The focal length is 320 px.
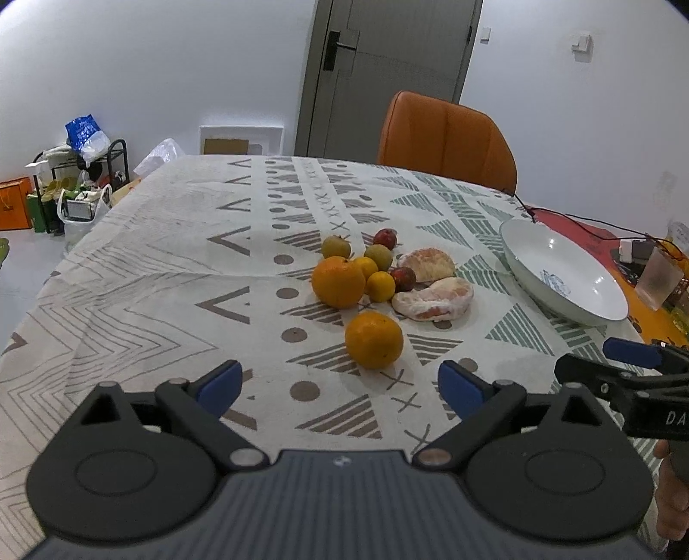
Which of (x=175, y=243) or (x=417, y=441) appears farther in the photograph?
(x=175, y=243)

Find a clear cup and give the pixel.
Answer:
(659, 278)

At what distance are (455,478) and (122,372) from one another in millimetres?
202

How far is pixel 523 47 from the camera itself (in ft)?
3.195

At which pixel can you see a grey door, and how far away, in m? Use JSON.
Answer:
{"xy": [388, 65], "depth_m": 1.404}

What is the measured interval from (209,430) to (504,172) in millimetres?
1012

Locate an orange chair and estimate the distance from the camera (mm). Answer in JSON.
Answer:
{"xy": [446, 138], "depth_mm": 828}

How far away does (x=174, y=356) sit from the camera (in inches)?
7.44

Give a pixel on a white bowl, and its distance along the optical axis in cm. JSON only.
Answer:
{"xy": [564, 276], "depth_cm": 37.0}

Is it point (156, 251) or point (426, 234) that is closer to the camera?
point (156, 251)

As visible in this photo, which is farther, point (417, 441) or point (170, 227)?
point (170, 227)

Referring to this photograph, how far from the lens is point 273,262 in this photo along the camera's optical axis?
291 mm

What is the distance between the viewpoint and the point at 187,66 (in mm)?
1225

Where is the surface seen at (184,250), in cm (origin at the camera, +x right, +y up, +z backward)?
(-14.9, 3.6, -27.6)

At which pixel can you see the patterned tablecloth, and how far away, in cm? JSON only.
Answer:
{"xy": [151, 259], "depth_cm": 26.1}

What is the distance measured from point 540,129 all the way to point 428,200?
1009 mm

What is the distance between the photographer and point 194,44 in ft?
3.782

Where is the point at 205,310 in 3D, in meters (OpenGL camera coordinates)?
(-0.103, -0.017, -0.227)

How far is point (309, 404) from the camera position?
0.185 meters

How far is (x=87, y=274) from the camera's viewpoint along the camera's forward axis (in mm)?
226

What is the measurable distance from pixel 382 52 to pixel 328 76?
32.2 cm

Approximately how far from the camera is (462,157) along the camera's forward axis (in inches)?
33.55
